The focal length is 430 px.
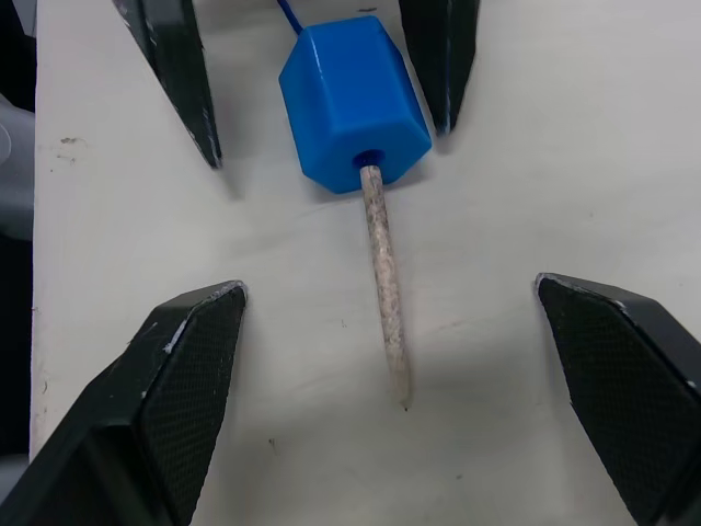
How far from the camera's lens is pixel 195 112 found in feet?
0.313

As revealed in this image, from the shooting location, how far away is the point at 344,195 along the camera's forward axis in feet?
0.364

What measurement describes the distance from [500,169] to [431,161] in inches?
0.73

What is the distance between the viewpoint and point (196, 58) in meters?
0.092

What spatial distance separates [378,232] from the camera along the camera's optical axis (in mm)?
100

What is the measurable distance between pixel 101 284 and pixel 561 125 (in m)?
0.127

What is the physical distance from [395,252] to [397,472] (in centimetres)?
4.9

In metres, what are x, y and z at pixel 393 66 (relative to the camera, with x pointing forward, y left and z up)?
(0.096, -0.010, 0.043)

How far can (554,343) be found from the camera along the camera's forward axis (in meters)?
0.098

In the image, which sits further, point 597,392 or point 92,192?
point 92,192

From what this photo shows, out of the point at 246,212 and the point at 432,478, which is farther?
the point at 246,212

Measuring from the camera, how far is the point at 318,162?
97 millimetres

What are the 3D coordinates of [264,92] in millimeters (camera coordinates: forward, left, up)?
(121, 24, 47)

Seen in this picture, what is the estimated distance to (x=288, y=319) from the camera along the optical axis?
0.099m

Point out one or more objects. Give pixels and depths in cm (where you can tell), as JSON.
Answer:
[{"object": "lace", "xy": [385, 287]}, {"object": "dark blue block", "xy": [353, 103], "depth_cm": 9.2}]

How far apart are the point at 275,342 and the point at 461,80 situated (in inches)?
3.01

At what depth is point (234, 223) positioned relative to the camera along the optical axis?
0.354ft
